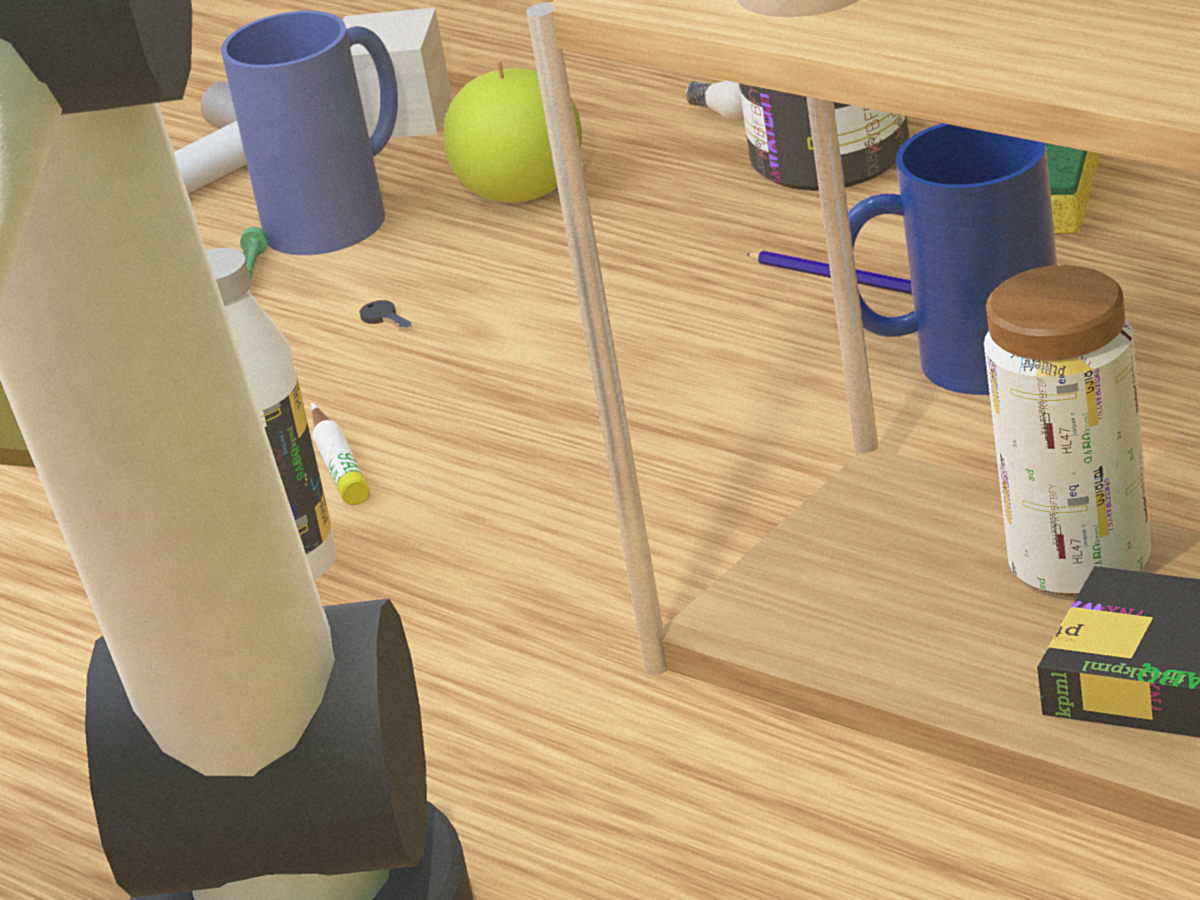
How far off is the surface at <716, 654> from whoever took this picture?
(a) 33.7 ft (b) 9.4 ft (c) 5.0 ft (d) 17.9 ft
(c) 5.0 ft
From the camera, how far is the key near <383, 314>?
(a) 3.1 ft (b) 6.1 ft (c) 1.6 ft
(b) 6.1 ft
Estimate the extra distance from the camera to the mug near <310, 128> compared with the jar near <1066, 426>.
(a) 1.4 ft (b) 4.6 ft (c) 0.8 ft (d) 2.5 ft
(a) 1.4 ft
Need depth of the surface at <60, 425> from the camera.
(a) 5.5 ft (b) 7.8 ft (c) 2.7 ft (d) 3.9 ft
(d) 3.9 ft
